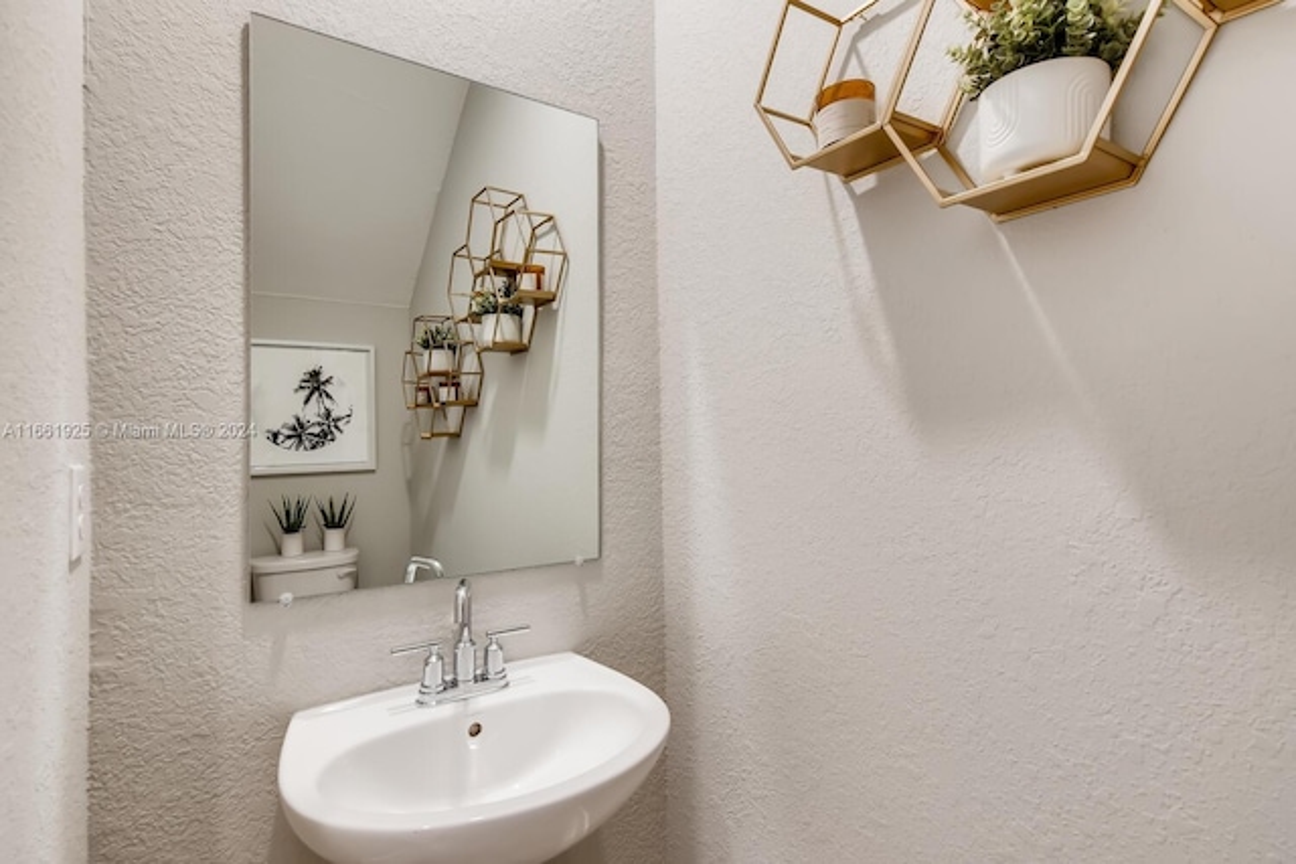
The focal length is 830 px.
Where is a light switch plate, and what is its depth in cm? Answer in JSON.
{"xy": [77, 512], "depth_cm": 93.3}
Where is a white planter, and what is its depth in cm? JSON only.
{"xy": [1039, 114], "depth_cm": 84.1}
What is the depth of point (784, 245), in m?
1.24
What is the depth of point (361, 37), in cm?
124.5
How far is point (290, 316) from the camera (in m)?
1.19
